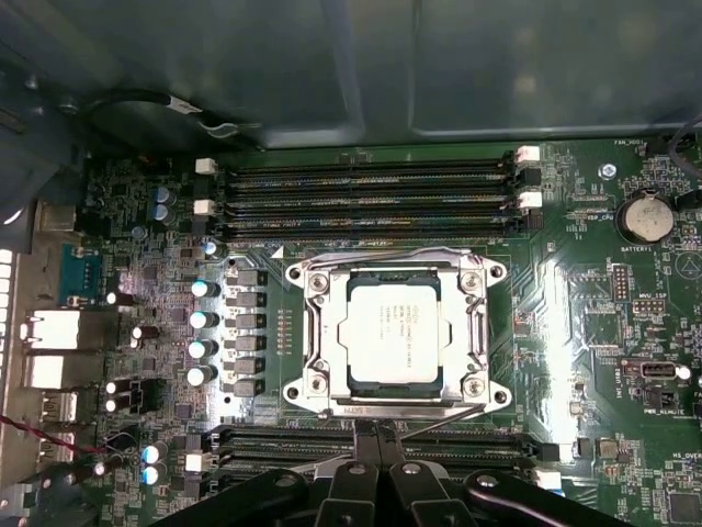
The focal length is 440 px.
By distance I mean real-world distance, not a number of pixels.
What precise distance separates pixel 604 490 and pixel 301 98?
20.9 cm

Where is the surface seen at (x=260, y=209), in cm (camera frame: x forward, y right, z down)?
(21.2, -4.4, -2.9)

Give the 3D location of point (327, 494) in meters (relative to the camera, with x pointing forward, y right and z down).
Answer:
(0.105, -0.006, 0.055)

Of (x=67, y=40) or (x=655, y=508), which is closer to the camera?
(x=67, y=40)

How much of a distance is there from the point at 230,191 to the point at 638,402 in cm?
20.9

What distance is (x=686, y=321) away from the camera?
0.619 ft

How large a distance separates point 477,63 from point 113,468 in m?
0.234

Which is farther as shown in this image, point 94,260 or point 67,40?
point 94,260

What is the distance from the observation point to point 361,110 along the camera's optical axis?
18.4 cm

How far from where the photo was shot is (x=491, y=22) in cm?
12.9

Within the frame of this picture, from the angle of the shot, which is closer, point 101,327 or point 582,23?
point 582,23

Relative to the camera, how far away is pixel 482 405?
19.0cm

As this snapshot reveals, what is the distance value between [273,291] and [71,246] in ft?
0.345

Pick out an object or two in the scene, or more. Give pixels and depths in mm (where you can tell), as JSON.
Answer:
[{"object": "thin wire lever", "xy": [448, 421]}, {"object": "cpu cover", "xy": [392, 262], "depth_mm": 204}, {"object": "green circuit board", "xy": [592, 318], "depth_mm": 193}]

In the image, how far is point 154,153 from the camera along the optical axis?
0.215 metres

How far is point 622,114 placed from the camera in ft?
0.605

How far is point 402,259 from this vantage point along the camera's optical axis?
0.204 m

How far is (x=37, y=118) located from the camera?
164 millimetres
